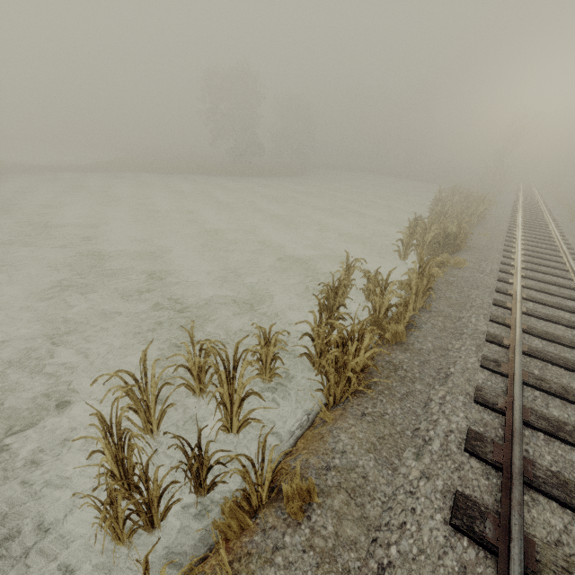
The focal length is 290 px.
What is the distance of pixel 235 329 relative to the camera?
281 inches

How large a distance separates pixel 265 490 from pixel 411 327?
4.61 meters

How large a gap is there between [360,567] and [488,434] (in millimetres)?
2406

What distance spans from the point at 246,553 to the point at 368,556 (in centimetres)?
115

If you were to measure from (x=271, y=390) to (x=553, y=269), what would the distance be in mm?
10902

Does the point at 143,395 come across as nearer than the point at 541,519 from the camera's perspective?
No

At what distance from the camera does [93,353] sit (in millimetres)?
5988

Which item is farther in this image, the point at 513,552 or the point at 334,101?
the point at 334,101

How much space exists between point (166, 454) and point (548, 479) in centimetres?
485

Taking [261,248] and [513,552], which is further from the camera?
[261,248]

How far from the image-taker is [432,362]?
209 inches

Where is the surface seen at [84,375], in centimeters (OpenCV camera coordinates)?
(-386, 166, 545)

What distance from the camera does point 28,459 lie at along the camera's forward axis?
13.2ft

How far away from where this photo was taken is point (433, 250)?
12.7m

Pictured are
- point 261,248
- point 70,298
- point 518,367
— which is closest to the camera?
point 518,367

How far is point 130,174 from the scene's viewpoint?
29.3 metres

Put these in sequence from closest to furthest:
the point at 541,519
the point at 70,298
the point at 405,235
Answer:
the point at 541,519 < the point at 70,298 < the point at 405,235

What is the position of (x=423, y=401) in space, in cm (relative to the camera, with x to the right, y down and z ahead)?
(211, 176, 445)

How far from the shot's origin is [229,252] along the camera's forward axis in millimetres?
11945

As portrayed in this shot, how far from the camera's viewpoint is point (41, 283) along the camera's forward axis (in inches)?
331

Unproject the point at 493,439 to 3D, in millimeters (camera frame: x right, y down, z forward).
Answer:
(2646, 1954, 3689)
